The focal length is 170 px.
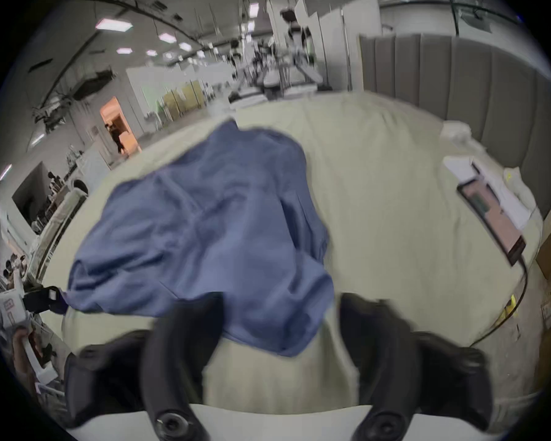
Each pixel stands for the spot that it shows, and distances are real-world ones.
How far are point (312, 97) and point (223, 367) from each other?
1.07 m

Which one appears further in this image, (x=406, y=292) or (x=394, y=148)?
(x=394, y=148)

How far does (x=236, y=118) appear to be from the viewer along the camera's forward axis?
2.402 feet

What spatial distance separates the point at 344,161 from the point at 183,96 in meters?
8.05

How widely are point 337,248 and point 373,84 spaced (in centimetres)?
101.4

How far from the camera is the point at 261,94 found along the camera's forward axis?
3049mm

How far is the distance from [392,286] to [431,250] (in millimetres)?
73

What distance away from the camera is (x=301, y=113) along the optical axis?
21.52 inches

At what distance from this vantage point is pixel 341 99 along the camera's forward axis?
0.65 m

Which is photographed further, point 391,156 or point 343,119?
point 343,119

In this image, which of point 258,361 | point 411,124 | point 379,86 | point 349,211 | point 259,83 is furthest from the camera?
point 259,83

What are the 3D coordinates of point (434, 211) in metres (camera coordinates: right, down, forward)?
(0.222, -0.013, 0.177)

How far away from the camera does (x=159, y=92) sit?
189.65 inches

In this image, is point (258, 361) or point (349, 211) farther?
point (349, 211)

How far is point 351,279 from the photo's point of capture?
0.518ft

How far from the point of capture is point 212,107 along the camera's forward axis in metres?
5.15

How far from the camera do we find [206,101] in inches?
226.15

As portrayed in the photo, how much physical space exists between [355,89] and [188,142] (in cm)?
307.1

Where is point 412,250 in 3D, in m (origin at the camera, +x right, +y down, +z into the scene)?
(0.155, 0.034, 0.157)

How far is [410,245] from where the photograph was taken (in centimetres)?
16.1

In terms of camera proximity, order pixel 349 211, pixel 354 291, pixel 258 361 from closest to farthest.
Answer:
pixel 258 361 → pixel 354 291 → pixel 349 211

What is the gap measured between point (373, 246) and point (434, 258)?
8.0 cm

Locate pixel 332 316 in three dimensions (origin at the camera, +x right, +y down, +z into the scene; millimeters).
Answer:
(49, 83, 131)
